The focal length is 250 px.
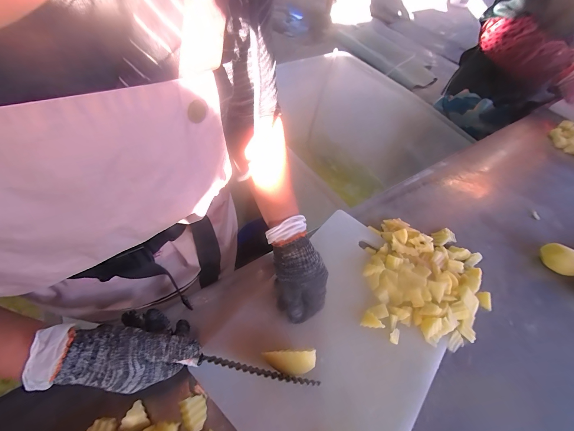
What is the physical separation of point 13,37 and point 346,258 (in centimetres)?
42.5

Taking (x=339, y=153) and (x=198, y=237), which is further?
(x=339, y=153)

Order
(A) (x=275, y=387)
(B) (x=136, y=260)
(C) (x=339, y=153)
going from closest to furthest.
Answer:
1. (B) (x=136, y=260)
2. (A) (x=275, y=387)
3. (C) (x=339, y=153)

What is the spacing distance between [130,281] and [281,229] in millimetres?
191

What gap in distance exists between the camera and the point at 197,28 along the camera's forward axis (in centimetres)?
15.7

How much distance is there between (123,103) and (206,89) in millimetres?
56

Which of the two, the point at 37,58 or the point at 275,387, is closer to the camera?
the point at 37,58

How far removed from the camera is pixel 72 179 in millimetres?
152

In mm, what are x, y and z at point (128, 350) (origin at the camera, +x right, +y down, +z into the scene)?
(-155, 132, 250)

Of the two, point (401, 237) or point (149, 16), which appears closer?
point (149, 16)

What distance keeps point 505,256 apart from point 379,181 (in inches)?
33.98

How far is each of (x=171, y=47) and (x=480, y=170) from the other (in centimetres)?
70.3

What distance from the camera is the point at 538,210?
0.545m

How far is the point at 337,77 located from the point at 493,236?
1.108 metres

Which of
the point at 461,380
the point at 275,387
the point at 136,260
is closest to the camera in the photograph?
the point at 136,260

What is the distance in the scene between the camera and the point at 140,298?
0.351 metres

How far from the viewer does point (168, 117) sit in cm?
17.0

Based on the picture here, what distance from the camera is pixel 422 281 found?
39.7 centimetres

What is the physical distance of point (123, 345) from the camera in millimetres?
250

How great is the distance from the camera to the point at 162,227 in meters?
0.211

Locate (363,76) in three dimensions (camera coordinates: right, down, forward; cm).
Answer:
(36.7, -66.7, 122.2)

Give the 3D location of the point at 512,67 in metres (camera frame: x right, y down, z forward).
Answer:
(0.734, -0.480, 0.829)

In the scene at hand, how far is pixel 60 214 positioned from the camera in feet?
0.517
